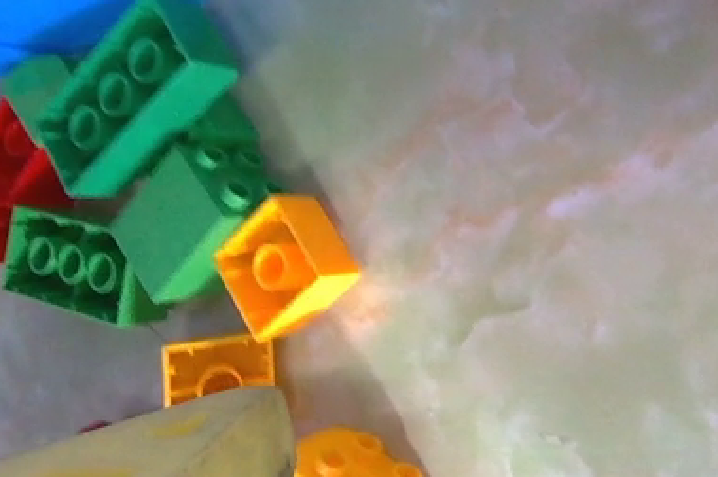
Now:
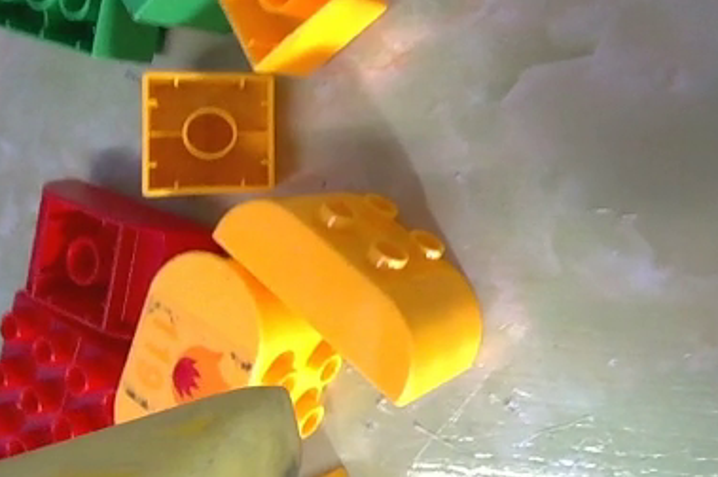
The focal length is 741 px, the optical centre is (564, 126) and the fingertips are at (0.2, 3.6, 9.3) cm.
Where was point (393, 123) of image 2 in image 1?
[373, 367]
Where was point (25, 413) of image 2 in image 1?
out of view
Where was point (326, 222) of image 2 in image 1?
[322, 473]
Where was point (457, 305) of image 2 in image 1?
out of view
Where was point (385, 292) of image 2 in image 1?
out of view
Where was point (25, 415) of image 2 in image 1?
out of view
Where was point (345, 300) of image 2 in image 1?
out of view
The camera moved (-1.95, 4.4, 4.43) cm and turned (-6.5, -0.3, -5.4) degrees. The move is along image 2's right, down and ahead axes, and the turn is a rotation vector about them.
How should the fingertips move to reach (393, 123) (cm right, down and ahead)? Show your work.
Same point in image 1: (373, 367)
Lens distortion: small
Corrected for the turn = (373, 367) rotated by (6.5, 0.3, 5.4) degrees = (365, 259)
Shift in y = 259 - 123 = 136 px
Pixels from centre = 259 - 126 = 133 px
Depth = (focal length · move down - pixels from centre · move ahead) / shift = (741 · 4.4 - 133 · 4.43) / 136 = (3260.4 - 589.19) / 136 = 2671.21 / 136 = 19.6 cm
Right of the camera = (x - centre x) · depth / focal length = (393 - 564) · 19.6 / 741 = -4.5 cm
Down from the camera = (y - centre y) · depth / focal length = (123 - 126) · 19.6 / 741 = -0.1 cm
Offset = (right, down, depth) - fingertips = (-4.5, -0.1, 19.6) - (0.2, 3.6, 9.3) = (-4.7, -3.7, 10.3) cm
Between the fingers? no
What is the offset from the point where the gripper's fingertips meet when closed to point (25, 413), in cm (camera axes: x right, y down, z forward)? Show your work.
Same point in image 1: out of view, so can't triangulate
Depth ≈ 21.3 cm
Right of the camera ≈ -15.7 cm
Down from the camera ≈ 8.4 cm
Offset = (right, down, depth) - fingertips = (-15.7, 8.4, 21.3) - (0.2, 3.6, 9.3) = (-15.9, 4.8, 12.0) cm
Between the fingers? no
